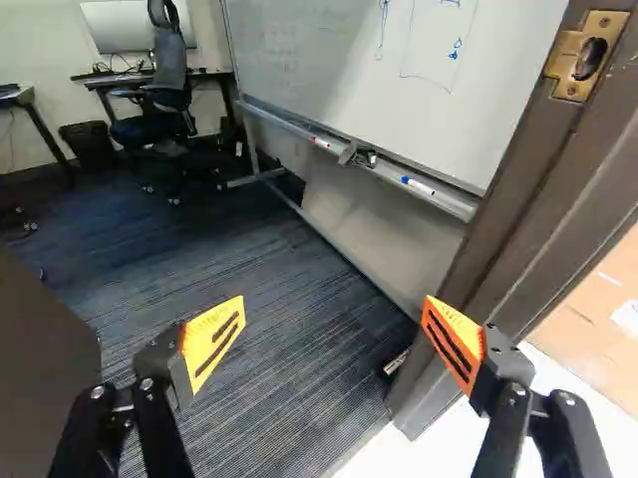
Query: From this vantage point, how far off is the brass strike plate at pixel (570, 71)?
A. 12.1 cm
B. 7.3 cm
C. 4.5 cm
D. 20.0 cm
Result: D
Query: What's the camera's distance to pixel (463, 406)?
A. 383.9 cm
B. 141.1 cm
C. 85.5 cm
D. 232.7 cm
Result: C
Query: Next, the distance between pixel (390, 246) and the metal-rimmed whiteboard at pixel (299, 59).
A. 47.3 cm
B. 92.5 cm
Result: B
Query: does pixel (86, 100) sit further than 500 cm away from the lens
A. No
B. Yes
Result: A
